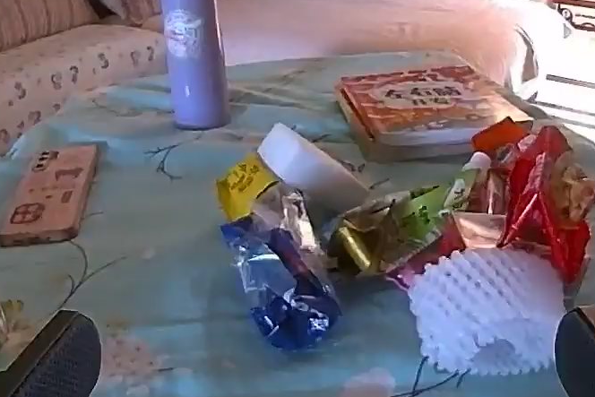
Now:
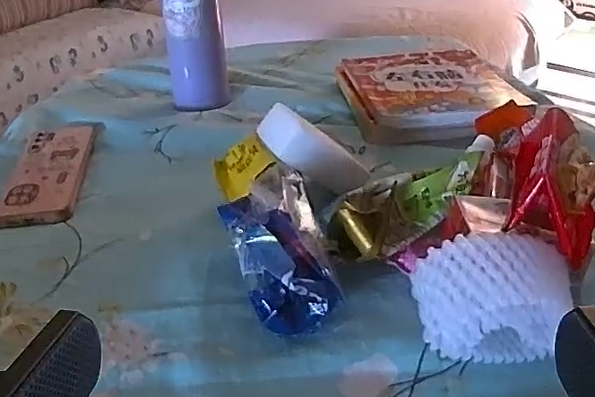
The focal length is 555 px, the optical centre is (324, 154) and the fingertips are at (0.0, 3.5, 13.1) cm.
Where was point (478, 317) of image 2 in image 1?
[474, 331]
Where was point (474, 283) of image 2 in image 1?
[470, 298]
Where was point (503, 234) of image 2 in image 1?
[498, 249]
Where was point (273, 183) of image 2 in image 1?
[274, 202]
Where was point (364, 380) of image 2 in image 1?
[363, 392]
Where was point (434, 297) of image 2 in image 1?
[431, 312]
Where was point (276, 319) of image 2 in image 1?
[278, 334]
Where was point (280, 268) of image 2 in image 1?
[282, 285]
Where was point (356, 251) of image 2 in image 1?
[355, 267]
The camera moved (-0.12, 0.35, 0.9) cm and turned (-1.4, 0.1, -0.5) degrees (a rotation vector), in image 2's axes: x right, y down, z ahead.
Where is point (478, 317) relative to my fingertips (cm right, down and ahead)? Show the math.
Match in image 1: (474, 331)
Lens distortion: too large to triangulate
Depth by eye ≈ 24.2 cm
Right of the camera ≈ 7.2 cm
Down from the camera ≈ 7.6 cm
From the fingertips = (right, down, depth) - fingertips = (7.2, 7.6, 24.2) - (0.0, 3.5, 13.1) = (7.2, 4.1, 11.1) cm
If I closed now, would that point be between the fingertips? no
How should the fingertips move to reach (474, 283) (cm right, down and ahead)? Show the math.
Match in image 1: (470, 298)
Lens distortion: small
Corrected for the turn = (470, 298) rotated by (1.4, -0.1, 0.5) degrees = (467, 285)
Disparity in x = 467 - 474 = -7 px, too small to triangulate
Depth by eye ≈ 24.9 cm
Right of the camera ≈ 7.1 cm
Down from the camera ≈ 6.1 cm
From the fingertips = (right, down, depth) - fingertips = (7.1, 6.1, 24.9) - (0.0, 3.5, 13.1) = (7.1, 2.6, 11.8) cm
If I closed now, would that point be between the fingertips? no
